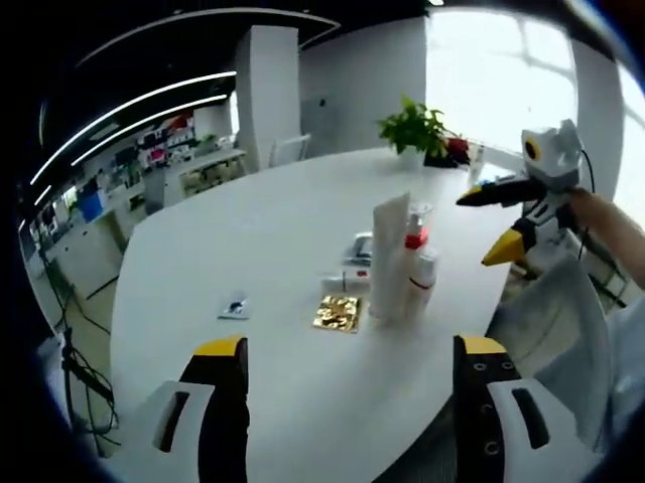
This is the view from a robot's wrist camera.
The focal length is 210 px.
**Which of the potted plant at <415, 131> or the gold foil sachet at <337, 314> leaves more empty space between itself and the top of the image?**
the gold foil sachet

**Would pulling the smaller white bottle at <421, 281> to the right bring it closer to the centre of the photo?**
no

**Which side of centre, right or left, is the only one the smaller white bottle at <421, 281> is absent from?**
left

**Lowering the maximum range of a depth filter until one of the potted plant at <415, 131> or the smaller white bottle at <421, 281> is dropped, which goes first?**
the potted plant

